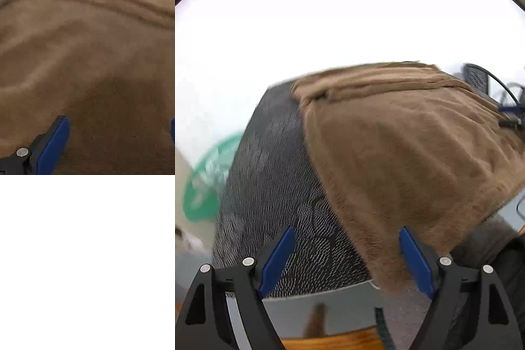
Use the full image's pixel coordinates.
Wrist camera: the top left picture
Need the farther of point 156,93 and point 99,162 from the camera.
point 156,93
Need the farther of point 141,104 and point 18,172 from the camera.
point 141,104
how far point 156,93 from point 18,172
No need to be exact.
~13 cm
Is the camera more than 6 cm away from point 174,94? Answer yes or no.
yes
